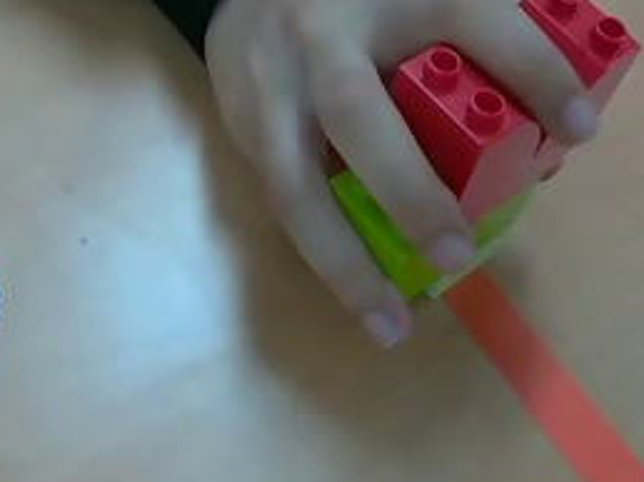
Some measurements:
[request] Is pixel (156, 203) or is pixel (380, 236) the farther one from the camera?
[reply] Pixel (156, 203).
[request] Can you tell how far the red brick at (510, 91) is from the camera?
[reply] 26.2 centimetres.
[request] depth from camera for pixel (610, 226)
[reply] 34.8 centimetres.
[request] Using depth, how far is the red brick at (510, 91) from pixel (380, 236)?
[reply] 5.3 centimetres.
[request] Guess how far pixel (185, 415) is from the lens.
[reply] 28.8 centimetres.
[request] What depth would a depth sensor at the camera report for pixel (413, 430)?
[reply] 29.7 centimetres.
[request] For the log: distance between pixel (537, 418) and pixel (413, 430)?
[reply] 4.0 centimetres.
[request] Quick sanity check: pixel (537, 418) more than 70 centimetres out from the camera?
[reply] No.
